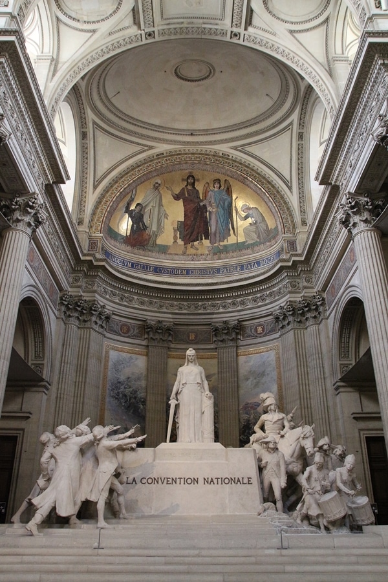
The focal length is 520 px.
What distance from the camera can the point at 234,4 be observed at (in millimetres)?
15539

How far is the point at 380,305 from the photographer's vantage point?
1123 centimetres

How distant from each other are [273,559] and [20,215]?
9.15 m

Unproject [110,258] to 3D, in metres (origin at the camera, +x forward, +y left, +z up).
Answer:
(20.22, 3.22, 1.24)

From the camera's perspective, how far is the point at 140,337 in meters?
19.7

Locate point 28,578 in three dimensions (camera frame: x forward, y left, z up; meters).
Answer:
(6.23, 1.97, -3.43)

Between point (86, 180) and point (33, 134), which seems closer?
point (33, 134)

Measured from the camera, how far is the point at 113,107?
19.5 m

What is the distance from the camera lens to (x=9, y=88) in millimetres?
10945

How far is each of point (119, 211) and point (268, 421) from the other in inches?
483

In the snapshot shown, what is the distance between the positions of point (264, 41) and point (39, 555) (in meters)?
14.8

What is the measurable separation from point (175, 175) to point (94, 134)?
3.89m

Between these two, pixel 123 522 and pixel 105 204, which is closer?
pixel 123 522

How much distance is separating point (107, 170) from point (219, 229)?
17.0 feet

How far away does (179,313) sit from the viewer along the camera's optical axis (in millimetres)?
20438

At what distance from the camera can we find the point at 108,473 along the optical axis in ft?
28.7

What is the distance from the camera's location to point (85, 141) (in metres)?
19.5

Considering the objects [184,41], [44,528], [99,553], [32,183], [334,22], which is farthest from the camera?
[184,41]

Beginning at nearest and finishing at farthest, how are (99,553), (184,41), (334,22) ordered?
(99,553), (334,22), (184,41)

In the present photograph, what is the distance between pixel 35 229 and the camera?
12.9 meters

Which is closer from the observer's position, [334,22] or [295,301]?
[334,22]

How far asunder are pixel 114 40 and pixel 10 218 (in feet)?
22.7

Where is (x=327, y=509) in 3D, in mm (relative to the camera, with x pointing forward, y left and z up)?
(8523, -2178, -3560)
